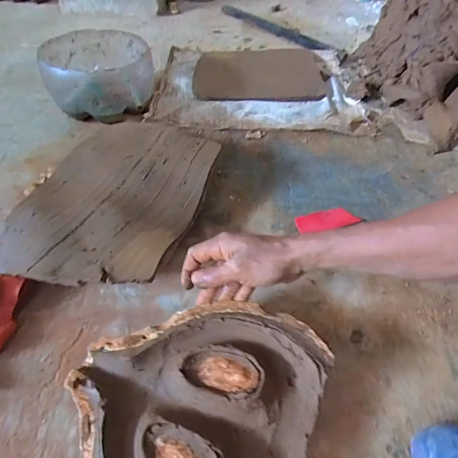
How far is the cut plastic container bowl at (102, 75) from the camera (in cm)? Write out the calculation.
Edge pixels: (38, 70), (154, 70)
Physical span ≈ 27.4 cm
Span in pixels = 154 - 38 = 116 px
Focal length ≈ 340 px
Distance from the camera = focal length * physical span / span in pixels = 340 * 27.4 / 116 = 80.3 cm
